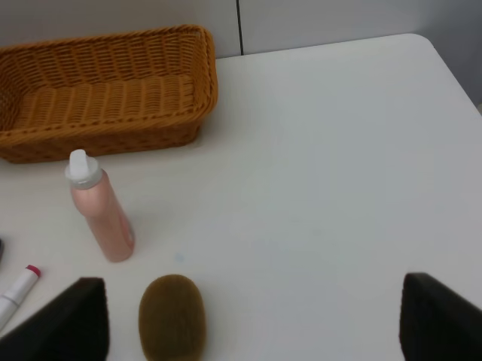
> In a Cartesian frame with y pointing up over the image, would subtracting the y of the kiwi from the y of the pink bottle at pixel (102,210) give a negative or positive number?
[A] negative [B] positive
[B] positive
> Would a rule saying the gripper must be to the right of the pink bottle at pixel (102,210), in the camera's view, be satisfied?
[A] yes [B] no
[A] yes
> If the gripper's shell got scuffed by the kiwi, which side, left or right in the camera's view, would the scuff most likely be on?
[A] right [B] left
[B] left
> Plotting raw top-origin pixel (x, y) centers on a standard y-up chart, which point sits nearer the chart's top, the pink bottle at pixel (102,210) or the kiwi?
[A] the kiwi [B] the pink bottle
[A] the kiwi
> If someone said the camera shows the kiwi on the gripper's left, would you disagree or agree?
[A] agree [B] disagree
[A] agree
